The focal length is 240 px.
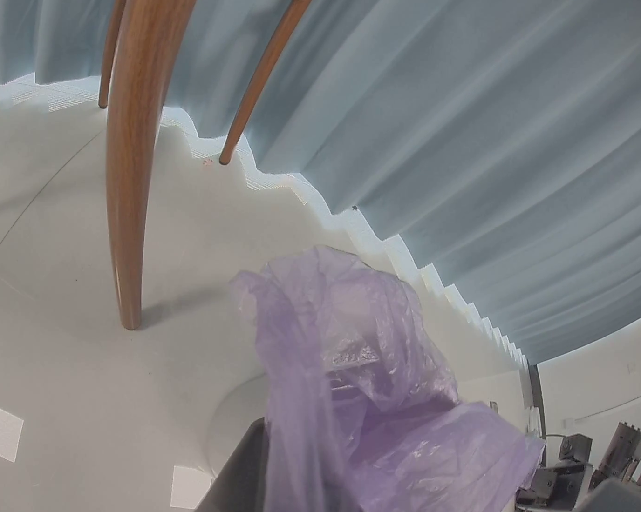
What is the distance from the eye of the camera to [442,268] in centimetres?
90.7

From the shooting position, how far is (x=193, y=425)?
0.776 ft

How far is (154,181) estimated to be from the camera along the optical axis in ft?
1.288

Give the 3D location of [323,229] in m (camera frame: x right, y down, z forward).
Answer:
(0.007, -0.070, 0.638)

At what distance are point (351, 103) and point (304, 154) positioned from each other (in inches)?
6.53

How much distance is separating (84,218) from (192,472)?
417 millimetres

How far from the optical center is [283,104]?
0.479 metres

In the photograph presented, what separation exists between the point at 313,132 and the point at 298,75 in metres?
0.130

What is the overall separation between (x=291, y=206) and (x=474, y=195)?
20.73 inches

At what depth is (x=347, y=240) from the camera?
68.5cm

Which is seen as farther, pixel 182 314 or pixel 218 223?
pixel 218 223

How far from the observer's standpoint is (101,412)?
6.76 inches

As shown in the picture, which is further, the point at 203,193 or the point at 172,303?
the point at 203,193

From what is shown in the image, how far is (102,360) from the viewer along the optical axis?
20.5 centimetres

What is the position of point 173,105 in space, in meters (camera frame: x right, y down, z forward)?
(-0.340, -0.391, 0.487)

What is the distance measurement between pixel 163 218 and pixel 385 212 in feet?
1.835

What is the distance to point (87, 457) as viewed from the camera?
131 mm

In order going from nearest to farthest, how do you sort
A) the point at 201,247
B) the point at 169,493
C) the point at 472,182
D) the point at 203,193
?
the point at 169,493
the point at 201,247
the point at 203,193
the point at 472,182

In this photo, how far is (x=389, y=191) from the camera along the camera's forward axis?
66.7 centimetres

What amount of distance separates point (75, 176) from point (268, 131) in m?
0.406

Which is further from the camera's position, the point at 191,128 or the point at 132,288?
the point at 191,128

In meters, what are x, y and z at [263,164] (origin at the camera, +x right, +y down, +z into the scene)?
(-0.125, -0.216, 0.543)

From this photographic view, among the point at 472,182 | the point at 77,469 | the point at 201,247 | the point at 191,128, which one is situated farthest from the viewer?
the point at 472,182
